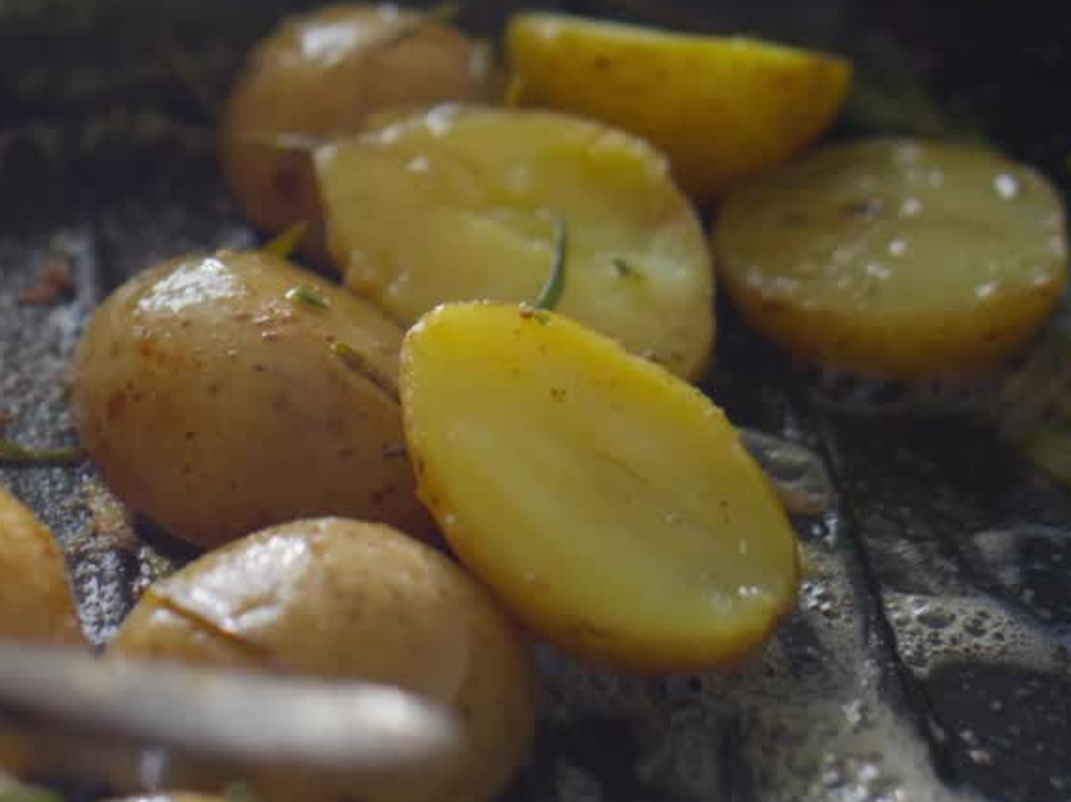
1. What distance separates the whole small potato @ (366, 639) from the camera (inches)? Round it.
Depth: 11 inches.
